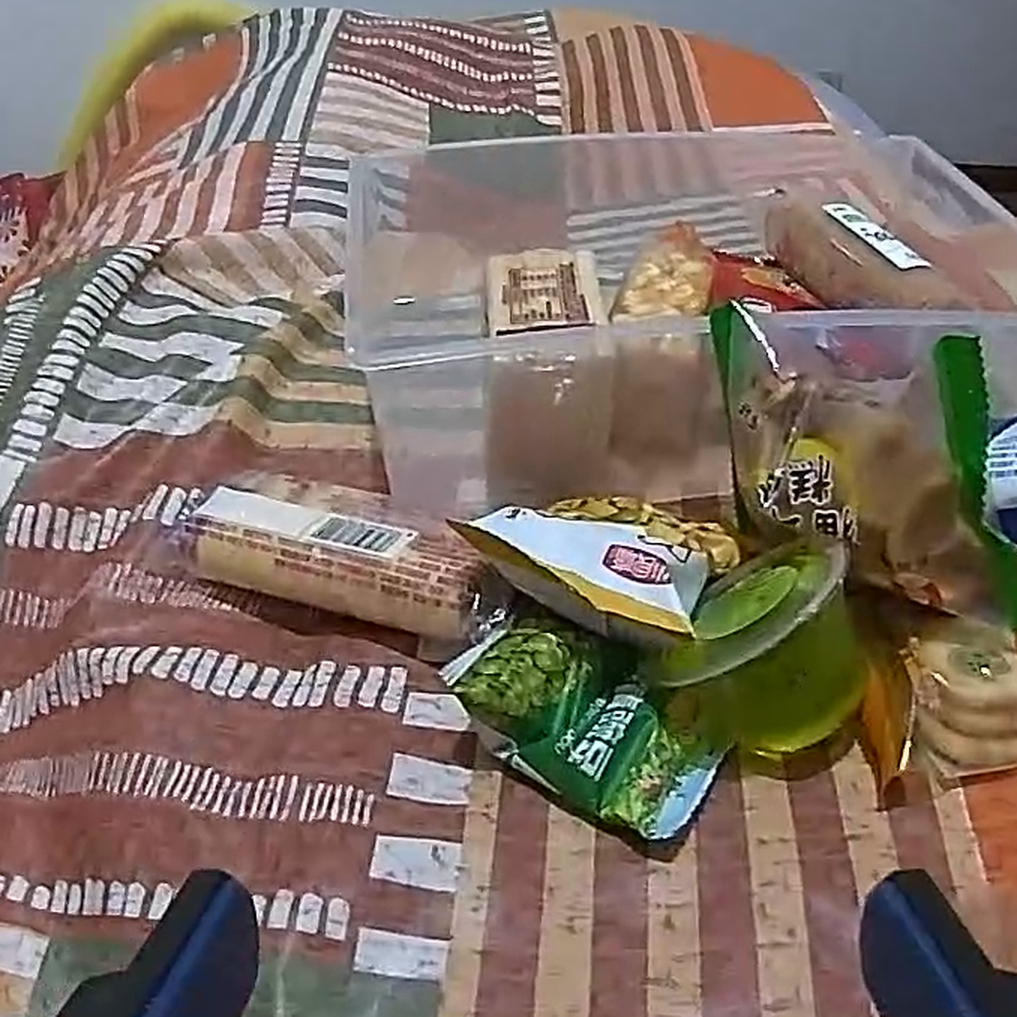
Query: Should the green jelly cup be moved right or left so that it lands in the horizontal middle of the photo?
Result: left
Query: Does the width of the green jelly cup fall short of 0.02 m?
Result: no
